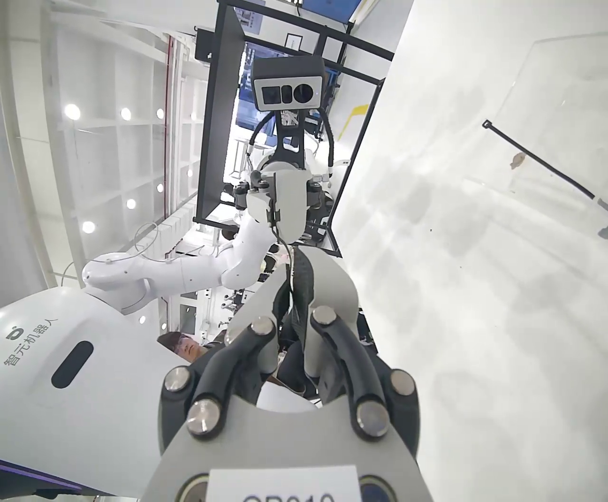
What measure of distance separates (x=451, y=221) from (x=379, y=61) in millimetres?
1876

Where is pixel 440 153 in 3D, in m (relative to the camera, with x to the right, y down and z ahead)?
(0.170, -0.104, 0.284)

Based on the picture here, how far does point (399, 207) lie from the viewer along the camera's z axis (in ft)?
1.099

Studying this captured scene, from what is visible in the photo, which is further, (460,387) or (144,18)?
(144,18)

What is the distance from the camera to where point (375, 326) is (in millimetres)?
294

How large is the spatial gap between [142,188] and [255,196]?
3.390m

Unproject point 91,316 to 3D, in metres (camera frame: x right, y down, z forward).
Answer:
(-0.316, 0.119, 0.328)

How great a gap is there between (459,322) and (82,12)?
2908 millimetres

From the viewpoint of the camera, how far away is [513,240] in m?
0.172

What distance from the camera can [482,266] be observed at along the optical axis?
191 millimetres

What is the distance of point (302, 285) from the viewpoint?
4.06 inches

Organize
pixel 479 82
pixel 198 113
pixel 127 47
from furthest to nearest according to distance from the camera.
pixel 198 113
pixel 127 47
pixel 479 82

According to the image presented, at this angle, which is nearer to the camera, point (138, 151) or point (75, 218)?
point (75, 218)

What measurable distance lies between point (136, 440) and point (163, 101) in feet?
12.004

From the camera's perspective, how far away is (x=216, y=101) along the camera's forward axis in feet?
2.412

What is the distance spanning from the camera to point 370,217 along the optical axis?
0.404 m

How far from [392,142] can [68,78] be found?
2580 mm

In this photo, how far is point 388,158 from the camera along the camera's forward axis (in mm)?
405

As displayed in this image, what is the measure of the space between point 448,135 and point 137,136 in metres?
3.295

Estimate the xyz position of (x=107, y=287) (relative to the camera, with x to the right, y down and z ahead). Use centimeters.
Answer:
(-36.3, 9.2, 41.4)

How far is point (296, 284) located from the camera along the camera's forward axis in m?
0.109

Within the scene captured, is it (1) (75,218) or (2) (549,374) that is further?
(1) (75,218)

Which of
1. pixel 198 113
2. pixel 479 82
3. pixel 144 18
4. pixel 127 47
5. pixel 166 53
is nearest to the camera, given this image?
pixel 479 82
